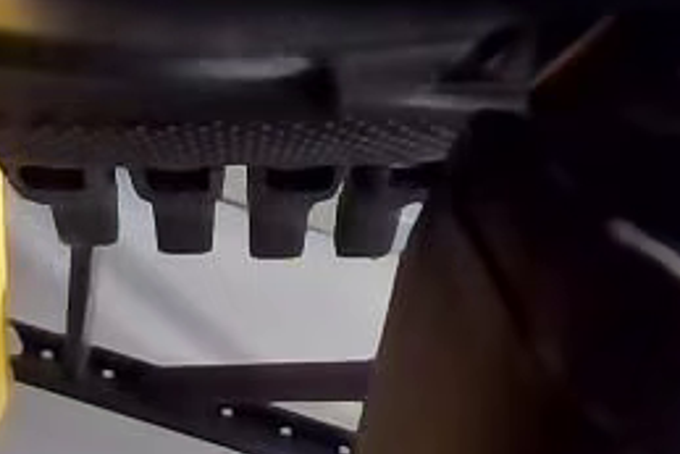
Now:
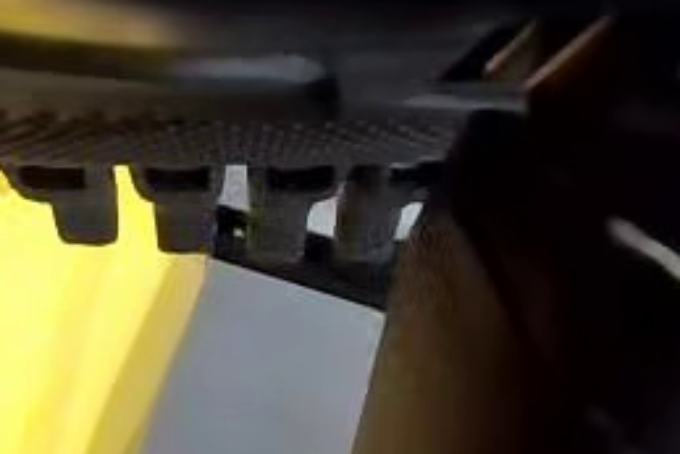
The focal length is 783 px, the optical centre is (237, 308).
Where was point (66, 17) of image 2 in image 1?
moved
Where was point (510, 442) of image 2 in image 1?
on the gripper
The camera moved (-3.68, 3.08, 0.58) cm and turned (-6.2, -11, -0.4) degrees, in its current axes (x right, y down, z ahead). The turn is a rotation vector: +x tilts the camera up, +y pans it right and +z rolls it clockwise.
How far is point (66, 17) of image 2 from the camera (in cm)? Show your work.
Same point in image 1: it moved, so can't triangulate
Depth ≈ 5.0 cm
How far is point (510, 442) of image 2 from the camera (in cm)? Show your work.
Same point in image 1: it moves with the camera, so can't triangulate
Depth ≈ 4.9 cm
